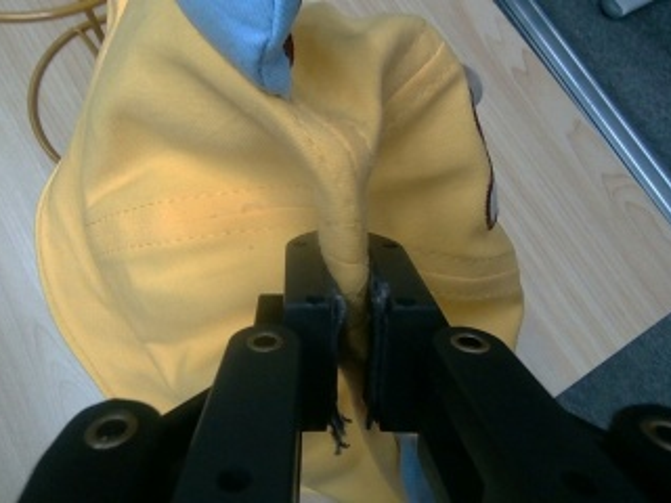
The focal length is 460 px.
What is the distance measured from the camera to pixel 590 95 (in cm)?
118.0

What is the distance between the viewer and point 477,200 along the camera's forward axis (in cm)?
15.0

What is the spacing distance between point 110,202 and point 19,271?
245mm

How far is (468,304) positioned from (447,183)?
0.044 metres

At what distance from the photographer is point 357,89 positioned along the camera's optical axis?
0.112 metres

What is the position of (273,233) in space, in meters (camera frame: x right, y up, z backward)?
(-0.018, 0.005, -0.130)

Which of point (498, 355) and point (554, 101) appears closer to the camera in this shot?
point (498, 355)

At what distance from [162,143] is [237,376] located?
3.54 inches

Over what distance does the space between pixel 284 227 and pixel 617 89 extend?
1344 mm

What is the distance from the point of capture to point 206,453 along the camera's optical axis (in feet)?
0.166

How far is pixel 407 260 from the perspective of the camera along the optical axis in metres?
0.098

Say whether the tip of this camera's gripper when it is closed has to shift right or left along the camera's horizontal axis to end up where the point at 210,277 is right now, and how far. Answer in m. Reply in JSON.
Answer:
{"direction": "left", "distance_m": 0.034}

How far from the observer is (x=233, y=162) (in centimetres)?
12.4

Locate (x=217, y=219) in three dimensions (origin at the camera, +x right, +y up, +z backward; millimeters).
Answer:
(-34, 9, -129)

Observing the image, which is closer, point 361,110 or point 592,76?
point 361,110

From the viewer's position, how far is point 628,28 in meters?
1.245

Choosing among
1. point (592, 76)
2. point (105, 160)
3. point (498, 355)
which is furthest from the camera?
point (592, 76)

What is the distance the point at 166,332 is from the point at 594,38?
4.648 feet

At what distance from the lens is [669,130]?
1193 mm

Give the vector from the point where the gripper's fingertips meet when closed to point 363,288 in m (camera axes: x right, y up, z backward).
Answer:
(0.007, -0.001, 0.019)

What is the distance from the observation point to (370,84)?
11.3 cm

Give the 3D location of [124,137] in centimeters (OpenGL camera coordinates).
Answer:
(-6.4, 3.5, -13.2)

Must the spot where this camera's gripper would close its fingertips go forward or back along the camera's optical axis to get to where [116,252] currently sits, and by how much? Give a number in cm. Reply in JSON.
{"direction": "forward", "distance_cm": 2.3}

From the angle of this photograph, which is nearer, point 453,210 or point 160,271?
point 160,271

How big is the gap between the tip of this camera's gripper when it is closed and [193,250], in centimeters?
4.3

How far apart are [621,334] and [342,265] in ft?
1.218

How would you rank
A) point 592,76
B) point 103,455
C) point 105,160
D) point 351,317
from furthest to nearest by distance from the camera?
point 592,76
point 105,160
point 351,317
point 103,455
